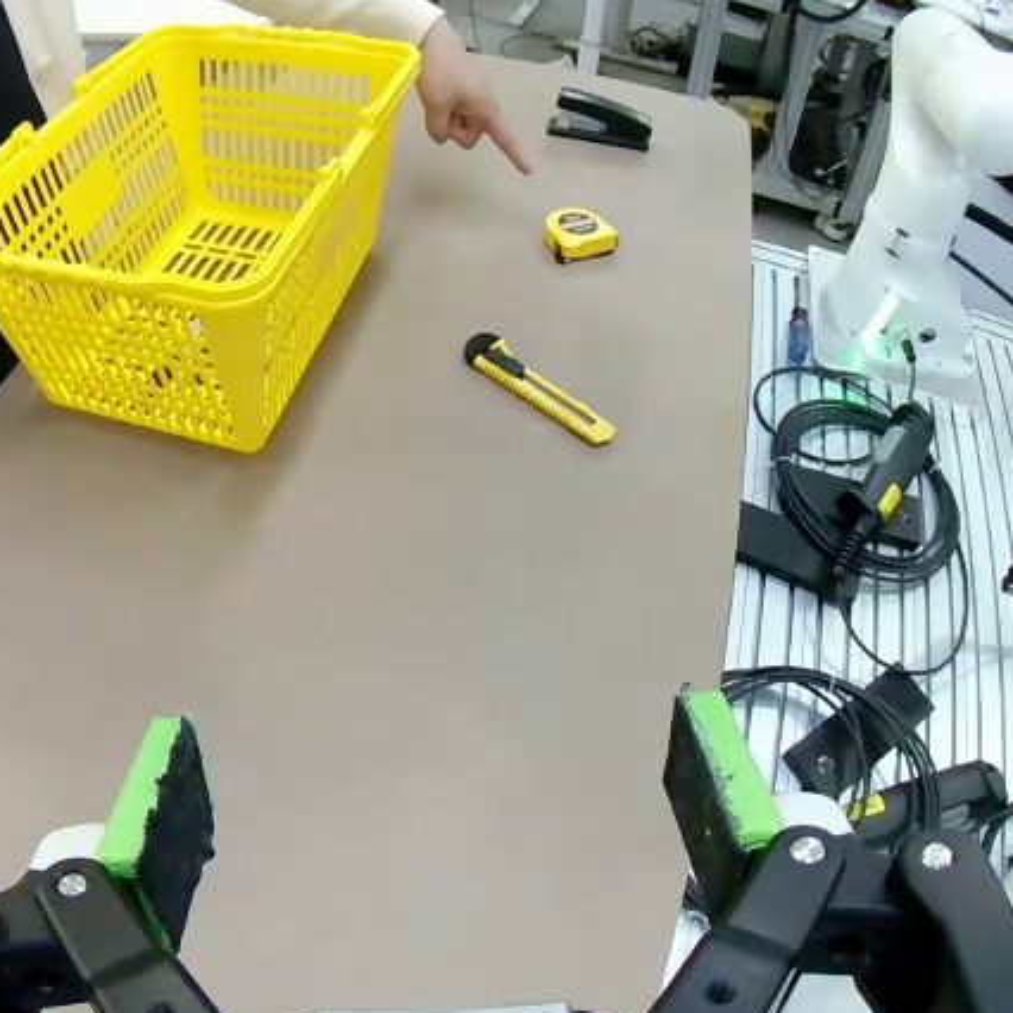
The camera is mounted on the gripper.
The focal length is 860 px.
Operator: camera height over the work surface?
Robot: It's 487 millimeters up.
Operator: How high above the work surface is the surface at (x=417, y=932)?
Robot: Its height is 0 millimeters.
